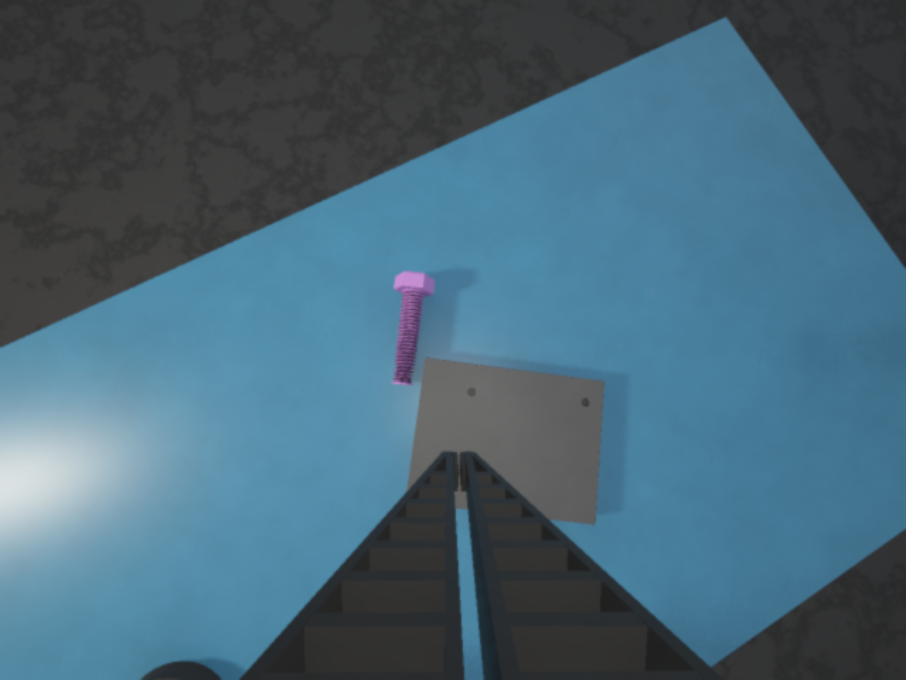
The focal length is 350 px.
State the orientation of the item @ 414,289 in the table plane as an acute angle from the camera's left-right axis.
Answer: 84°
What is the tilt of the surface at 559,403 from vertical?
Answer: 90°
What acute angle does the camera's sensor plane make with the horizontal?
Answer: 9°
